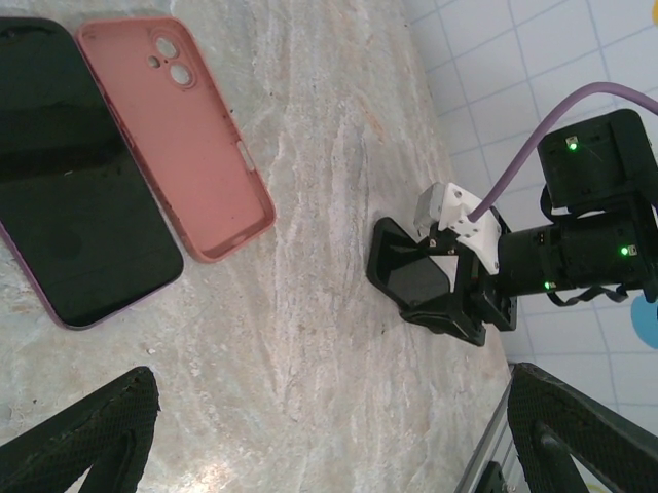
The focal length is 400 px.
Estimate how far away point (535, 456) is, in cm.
8.3
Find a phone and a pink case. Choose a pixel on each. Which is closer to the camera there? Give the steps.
Phone: pixel (85, 231), depth ~ 19.8 cm
Pink case: pixel (181, 133), depth ~ 25.6 cm
Comparison: 19.8 < 25.6
Closer: phone
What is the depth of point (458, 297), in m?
0.338
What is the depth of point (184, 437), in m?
0.224
